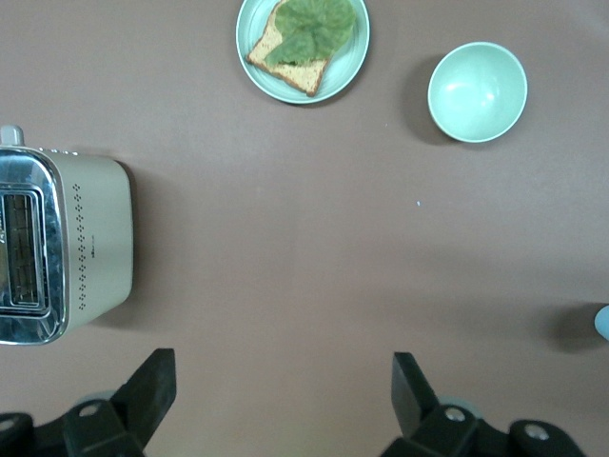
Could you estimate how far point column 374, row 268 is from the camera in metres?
0.605

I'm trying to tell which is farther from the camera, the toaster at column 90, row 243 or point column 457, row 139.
point column 457, row 139

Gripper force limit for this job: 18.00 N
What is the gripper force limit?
18.00 N

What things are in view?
A toaster, a plate with bread and a green leaf, a bowl, part of a light blue object, and black gripper fingers are in view.

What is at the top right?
It is an empty mint-green bowl.

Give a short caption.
A robot gripper's view of a table set with kitchen items.

